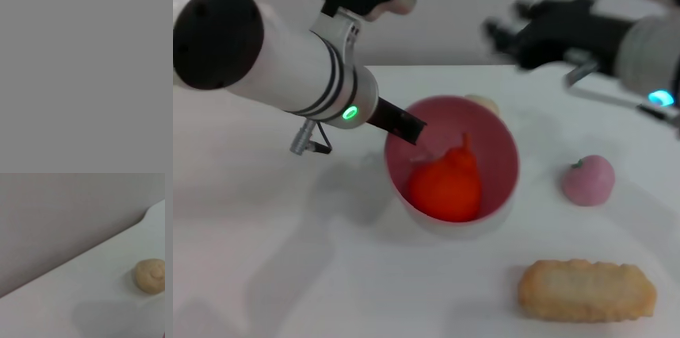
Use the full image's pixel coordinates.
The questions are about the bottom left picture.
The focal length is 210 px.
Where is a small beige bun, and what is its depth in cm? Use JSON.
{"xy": [153, 275], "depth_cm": 32.6}
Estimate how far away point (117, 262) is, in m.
0.390
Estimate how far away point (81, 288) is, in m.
0.361
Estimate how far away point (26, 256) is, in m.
0.360
